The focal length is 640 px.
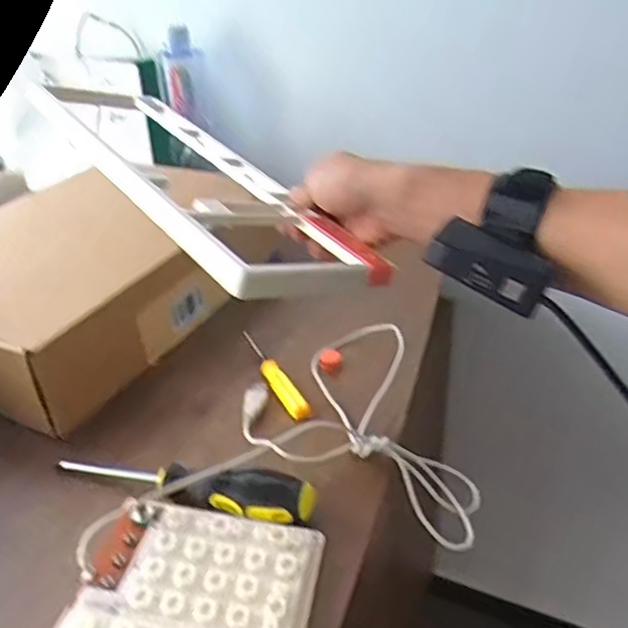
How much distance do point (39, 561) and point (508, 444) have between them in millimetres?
445

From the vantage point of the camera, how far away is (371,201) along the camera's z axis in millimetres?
446

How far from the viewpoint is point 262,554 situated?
1.285ft

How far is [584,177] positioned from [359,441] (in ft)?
1.307

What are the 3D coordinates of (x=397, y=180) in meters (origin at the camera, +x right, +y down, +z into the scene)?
(0.054, -0.087, 0.423)

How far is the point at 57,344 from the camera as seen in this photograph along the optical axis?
0.493 meters

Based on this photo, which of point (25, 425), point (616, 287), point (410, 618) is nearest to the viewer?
point (616, 287)

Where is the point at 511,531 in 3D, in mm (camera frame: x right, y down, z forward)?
(235, 259, 765)

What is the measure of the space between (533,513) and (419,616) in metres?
0.570

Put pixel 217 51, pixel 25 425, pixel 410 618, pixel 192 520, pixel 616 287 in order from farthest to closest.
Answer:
pixel 410 618
pixel 217 51
pixel 25 425
pixel 192 520
pixel 616 287

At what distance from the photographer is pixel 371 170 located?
43.8 cm

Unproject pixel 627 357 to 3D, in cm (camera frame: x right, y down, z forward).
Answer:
(25.3, 3.5, 52.0)

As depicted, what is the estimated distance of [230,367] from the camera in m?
0.584

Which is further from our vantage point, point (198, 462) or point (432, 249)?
point (198, 462)

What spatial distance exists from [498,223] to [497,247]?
0.029 metres

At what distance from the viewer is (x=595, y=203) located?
0.363m

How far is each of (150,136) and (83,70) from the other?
141mm

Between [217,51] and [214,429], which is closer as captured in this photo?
[214,429]

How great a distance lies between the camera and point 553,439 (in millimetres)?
618

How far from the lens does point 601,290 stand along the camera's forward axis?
0.369 meters

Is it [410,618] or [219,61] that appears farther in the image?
[410,618]

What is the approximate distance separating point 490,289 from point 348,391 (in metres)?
0.214

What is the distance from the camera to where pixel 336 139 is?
85.5 cm
